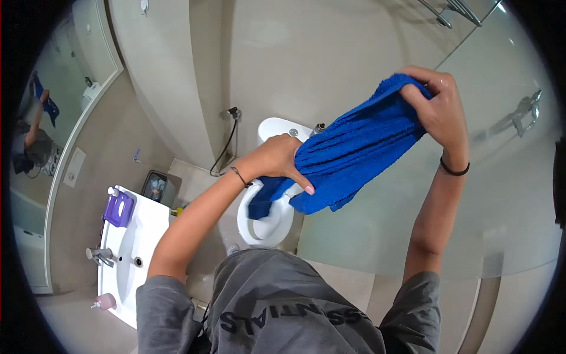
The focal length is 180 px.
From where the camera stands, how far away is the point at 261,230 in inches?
47.34

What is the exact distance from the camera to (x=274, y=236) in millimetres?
1169

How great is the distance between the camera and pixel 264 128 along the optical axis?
905 millimetres

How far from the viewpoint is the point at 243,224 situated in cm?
109.5

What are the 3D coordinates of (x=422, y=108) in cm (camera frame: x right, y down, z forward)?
(14.0, -7.8, 14.2)

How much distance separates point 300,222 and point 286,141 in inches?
52.54

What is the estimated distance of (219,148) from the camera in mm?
1337

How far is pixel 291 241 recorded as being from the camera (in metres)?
1.558

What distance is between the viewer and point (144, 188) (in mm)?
1041

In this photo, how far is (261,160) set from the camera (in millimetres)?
309

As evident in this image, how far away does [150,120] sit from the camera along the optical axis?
88.6 centimetres

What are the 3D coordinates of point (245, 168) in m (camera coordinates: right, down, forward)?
(-0.074, -0.023, 0.303)

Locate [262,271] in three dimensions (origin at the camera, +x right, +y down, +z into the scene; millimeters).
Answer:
(-58, 190, 352)

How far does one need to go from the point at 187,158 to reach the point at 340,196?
1.374 m
